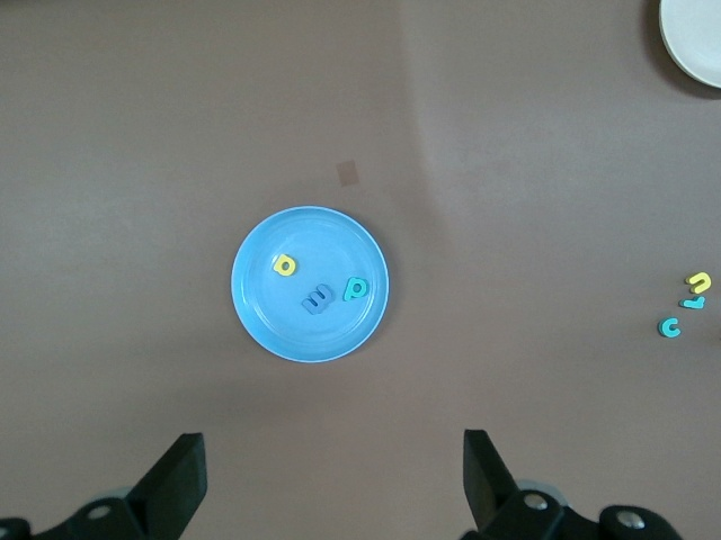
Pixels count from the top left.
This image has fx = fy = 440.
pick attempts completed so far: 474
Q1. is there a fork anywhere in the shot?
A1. No, there's no fork in view.

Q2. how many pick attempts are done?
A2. 474 pick attempts

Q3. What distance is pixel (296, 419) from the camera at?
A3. about 59 centimetres

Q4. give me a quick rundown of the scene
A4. A blue plate holding three small letter-shaped pieces sits on a plain greyish-brown surface. More small colored pieces lie loose near the right edge, and part of a white round dish shows in the top right corner. Black gripper fingers come in from the bottom.

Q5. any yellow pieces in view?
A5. Yes, there are yellow pieces in view.

